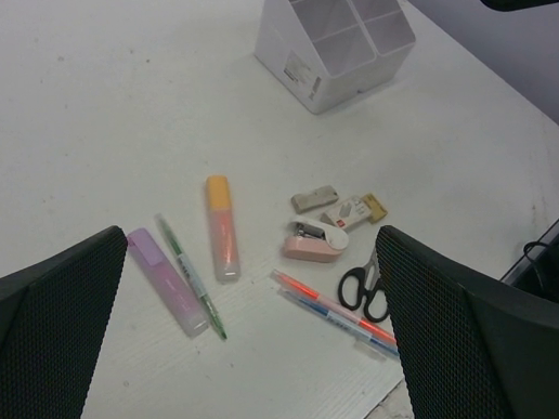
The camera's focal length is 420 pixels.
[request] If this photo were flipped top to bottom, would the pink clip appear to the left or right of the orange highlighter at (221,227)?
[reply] right
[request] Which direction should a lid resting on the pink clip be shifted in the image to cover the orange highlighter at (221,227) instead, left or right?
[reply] left
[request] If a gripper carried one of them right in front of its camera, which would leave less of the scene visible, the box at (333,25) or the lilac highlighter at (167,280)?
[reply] the box
